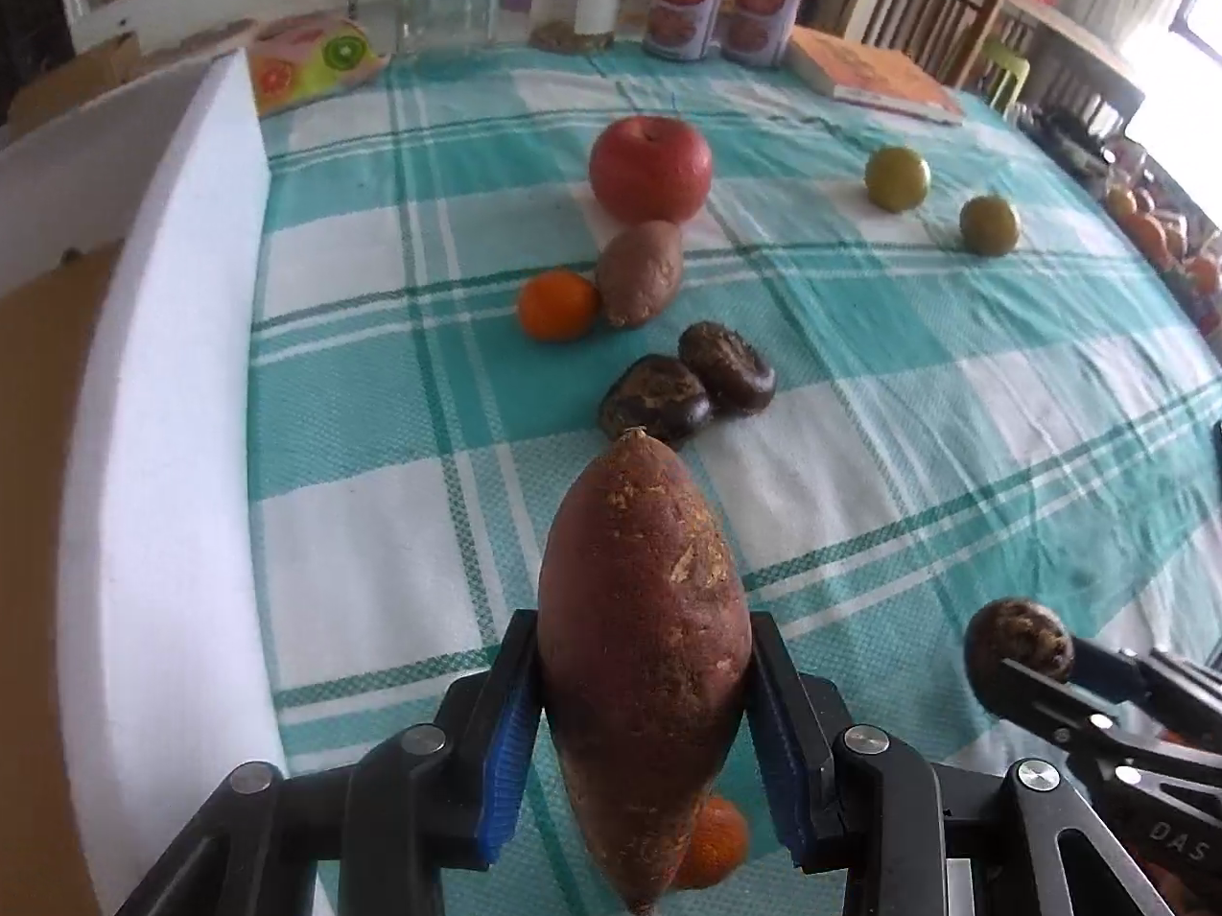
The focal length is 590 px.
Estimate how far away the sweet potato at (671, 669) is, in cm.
10.3
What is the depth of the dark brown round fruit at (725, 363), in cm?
24.6
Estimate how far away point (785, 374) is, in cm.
27.2
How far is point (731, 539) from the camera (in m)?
0.225
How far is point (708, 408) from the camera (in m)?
0.227
